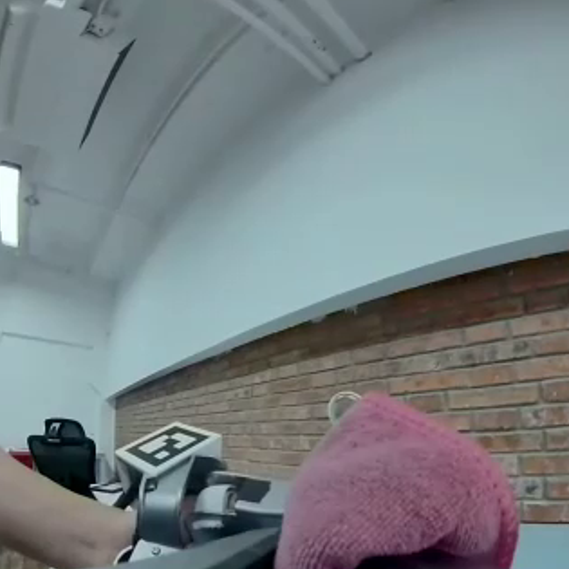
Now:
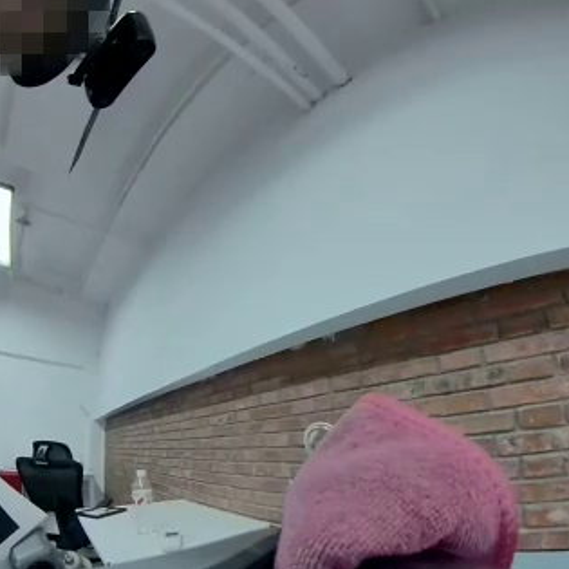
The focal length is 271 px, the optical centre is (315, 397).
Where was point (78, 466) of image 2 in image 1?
[91, 444]
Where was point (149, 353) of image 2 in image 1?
[161, 329]
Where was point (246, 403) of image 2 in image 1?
[264, 377]
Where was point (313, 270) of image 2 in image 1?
[336, 241]
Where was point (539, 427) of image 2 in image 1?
[562, 400]
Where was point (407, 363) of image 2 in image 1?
[432, 336]
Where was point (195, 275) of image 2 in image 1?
[210, 249]
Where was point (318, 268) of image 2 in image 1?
[342, 239]
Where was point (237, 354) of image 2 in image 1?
[256, 327]
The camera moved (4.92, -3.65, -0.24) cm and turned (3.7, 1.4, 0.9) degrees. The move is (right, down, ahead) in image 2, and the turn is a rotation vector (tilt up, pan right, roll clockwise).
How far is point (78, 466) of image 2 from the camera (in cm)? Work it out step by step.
Match in image 1: (91, 444)
Lens distortion: too large to triangulate
Depth by eye: about 142.7 cm
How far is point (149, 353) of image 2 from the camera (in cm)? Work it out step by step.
Match in image 1: (161, 329)
Lens distortion: too large to triangulate
Depth by eye: about 179.7 cm
